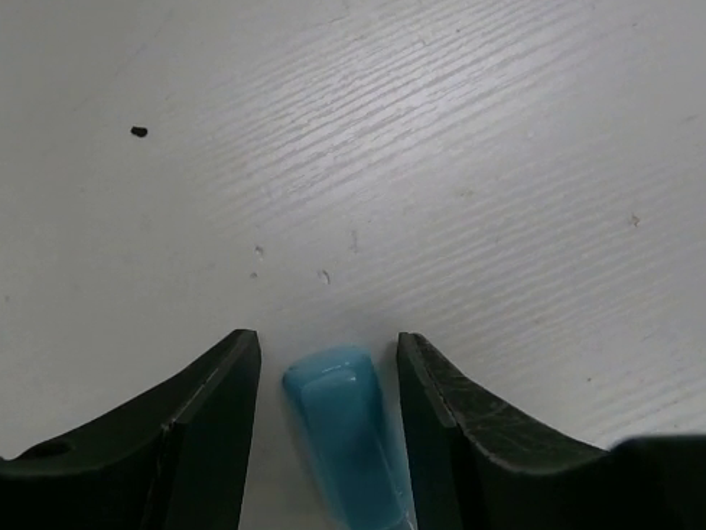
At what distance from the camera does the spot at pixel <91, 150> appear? 15.0 centimeters
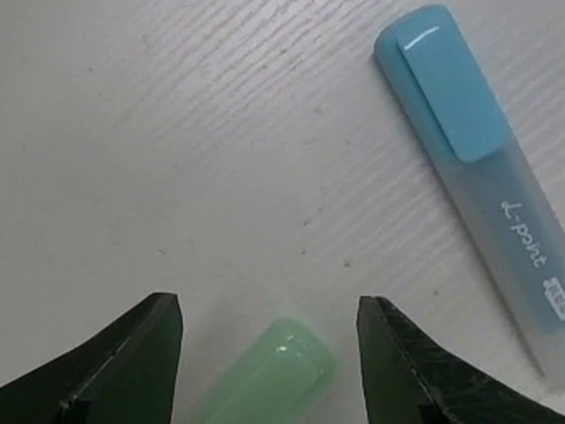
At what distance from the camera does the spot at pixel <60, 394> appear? 8.8 centimeters
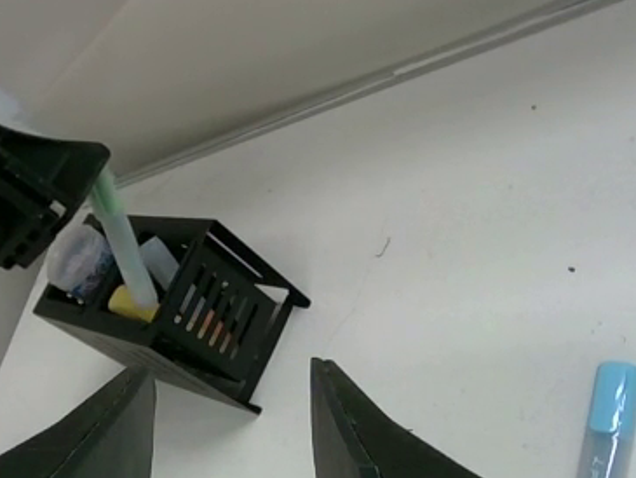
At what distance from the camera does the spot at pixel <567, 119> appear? 54.8 centimeters
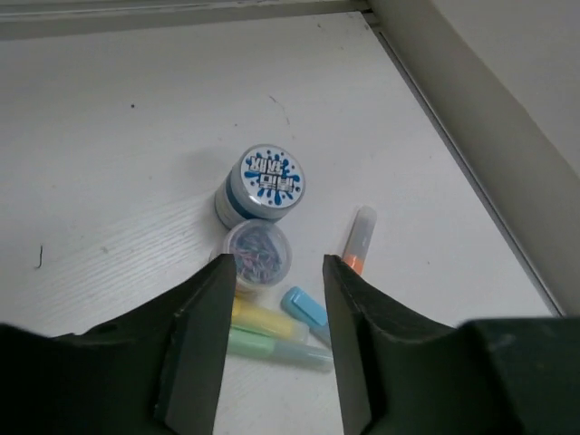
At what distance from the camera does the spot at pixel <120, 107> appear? 33.5 centimeters
